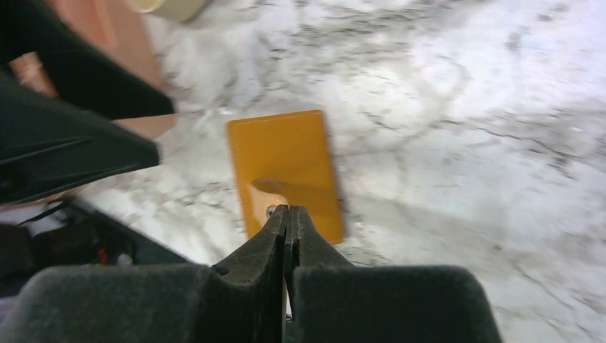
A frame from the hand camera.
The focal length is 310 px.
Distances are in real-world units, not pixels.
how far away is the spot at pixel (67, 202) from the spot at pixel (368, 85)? 51.6 cm
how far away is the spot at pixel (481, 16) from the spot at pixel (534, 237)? 13.5 cm
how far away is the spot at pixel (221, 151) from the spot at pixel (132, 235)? 21.2 cm
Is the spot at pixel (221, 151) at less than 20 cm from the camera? no
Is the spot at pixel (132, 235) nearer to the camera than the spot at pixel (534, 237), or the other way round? the spot at pixel (534, 237)
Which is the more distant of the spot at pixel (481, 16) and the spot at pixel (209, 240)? the spot at pixel (209, 240)
